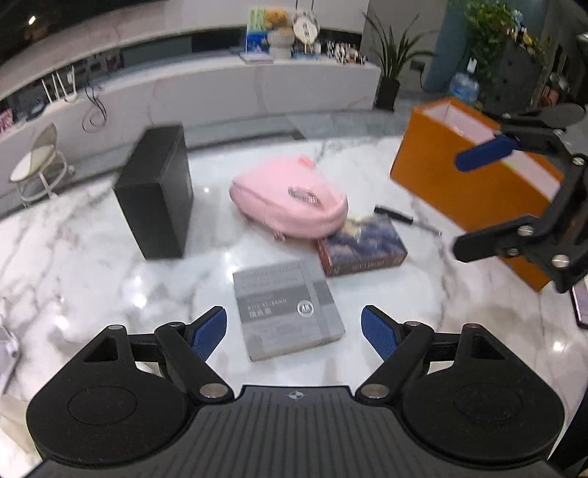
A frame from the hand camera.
> how far between the pink pouch seen at (290,200) and the black box seen at (158,191)
A: 122 millimeters
B: 78 millimeters
A: 122 millimeters
> Tell which is farther away: the point at (490,320) or the pen seen at (404,218).
A: the point at (490,320)
B: the pen seen at (404,218)
B: the pen seen at (404,218)
> If you measured from the camera, how much farther would the orange container seen at (474,184) be than the grey book seen at (289,309)?
A: 66 millimeters
B: 32 millimeters
C: 16 millimeters
D: 8 millimeters
A: 66 millimeters
> What distance is there between the orange container seen at (474,184) and the point at (490,320)?
A: 169 millimeters
B: 313 millimeters
A: 169 millimeters
> What is the distance between the camera and the dark illustrated book seen at (364,243)?
A: 163 millimeters
B: 700 millimeters
C: 431 millimeters
D: 265 millimeters
D: 265 millimeters
> Measure how far the pen seen at (404,218) and the point at (322,51) are from each other.
A: 1589 millimeters
B: 2779 millimeters
A: 1589 millimeters
> Quick one: how much further out is the pink pouch seen at (290,200) than the black box seen at (158,191)?
A: 144 millimeters
B: 300 millimeters
C: 627 millimeters
D: 69 millimeters
D: 69 millimeters
